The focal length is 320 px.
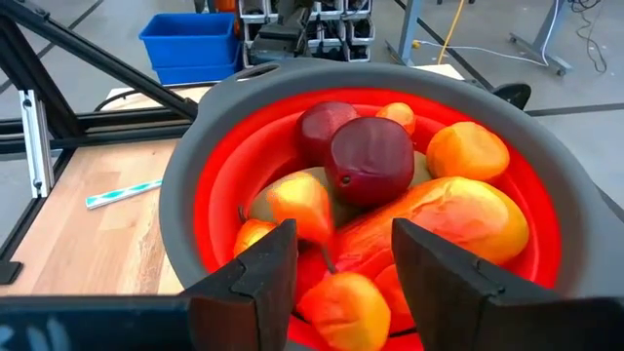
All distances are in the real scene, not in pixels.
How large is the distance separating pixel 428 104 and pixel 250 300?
0.193m

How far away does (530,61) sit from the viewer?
2.599 meters

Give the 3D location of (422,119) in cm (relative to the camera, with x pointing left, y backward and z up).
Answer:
(-7.4, -21.4, 4.0)

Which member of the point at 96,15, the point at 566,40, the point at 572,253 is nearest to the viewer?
the point at 572,253

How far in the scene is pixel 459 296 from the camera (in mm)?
65

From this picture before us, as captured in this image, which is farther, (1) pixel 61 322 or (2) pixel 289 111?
(2) pixel 289 111

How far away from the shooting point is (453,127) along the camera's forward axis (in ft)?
0.577

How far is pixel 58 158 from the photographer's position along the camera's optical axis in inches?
19.62

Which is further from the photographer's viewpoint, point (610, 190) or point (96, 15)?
point (96, 15)

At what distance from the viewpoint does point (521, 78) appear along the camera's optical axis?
2410mm

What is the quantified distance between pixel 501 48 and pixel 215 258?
3374 millimetres

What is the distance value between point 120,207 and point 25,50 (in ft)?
0.793

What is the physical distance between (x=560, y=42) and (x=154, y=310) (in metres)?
3.843

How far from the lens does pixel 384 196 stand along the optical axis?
0.499 feet

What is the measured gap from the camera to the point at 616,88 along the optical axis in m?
2.291

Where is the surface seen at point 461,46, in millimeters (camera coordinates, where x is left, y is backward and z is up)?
(-1344, -2826, 1189)

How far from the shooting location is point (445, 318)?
71 mm
